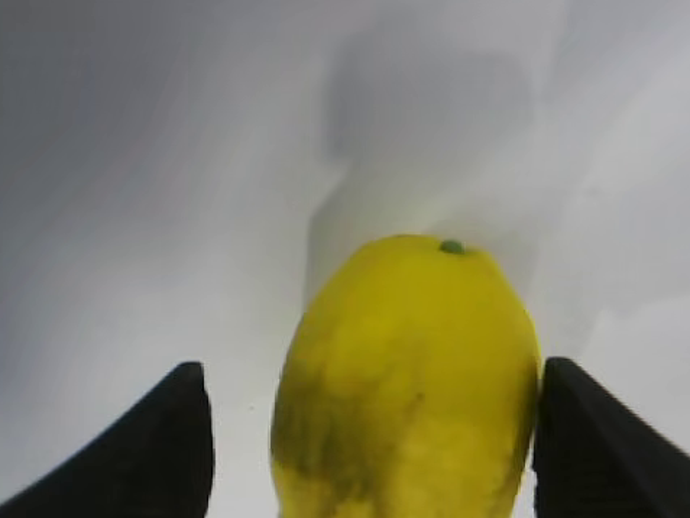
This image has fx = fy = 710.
I'd like the distance from the camera to the lemon at (x=402, y=415). In centimetres, please. Reply in plain English.
Answer: Approximately 10.4 cm.
What's the camera depth reading for the spot at pixel (x=20, y=201) in centimetres? Reply in plain English.
Answer: Close to 15.4 cm.
How far are the spot at pixel (x=23, y=323) and the lemon at (x=402, y=415) from each other in centimetres? Reply in plain English.
Answer: Roughly 9.9 cm.
